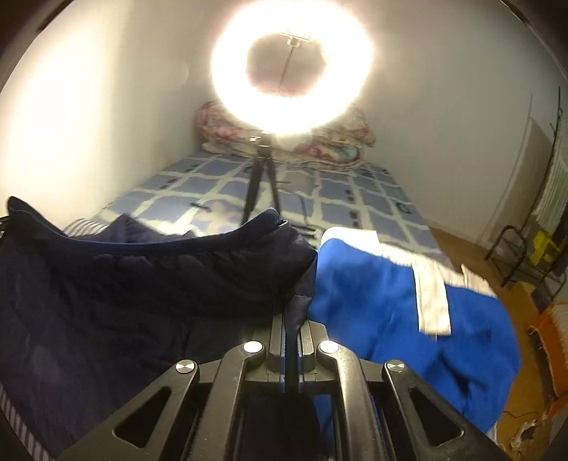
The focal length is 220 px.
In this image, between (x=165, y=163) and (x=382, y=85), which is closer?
(x=165, y=163)

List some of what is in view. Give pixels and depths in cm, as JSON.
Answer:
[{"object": "blue garment", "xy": [390, 301], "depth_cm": 20.6}, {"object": "folded quilt", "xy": [340, 141], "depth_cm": 80.8}]

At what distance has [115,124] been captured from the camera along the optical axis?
38.5cm

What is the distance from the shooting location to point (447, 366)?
0.482 ft

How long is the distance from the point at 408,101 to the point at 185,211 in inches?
57.07

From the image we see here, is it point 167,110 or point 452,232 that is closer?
point 167,110

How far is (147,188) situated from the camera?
1.807 ft

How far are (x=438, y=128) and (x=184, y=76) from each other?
4.998ft

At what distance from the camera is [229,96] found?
0.292 m

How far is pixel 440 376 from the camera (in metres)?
0.140

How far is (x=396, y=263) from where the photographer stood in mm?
253

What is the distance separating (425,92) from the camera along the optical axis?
947 millimetres

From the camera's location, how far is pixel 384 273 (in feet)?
0.768

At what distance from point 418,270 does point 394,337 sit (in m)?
0.117

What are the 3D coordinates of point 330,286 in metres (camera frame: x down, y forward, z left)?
(0.036, 0.181, -0.039)

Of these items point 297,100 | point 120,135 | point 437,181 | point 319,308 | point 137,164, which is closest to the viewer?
point 319,308

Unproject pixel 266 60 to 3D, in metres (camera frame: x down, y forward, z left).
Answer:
(-0.304, 0.266, 0.030)

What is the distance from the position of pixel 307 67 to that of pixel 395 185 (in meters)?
0.876
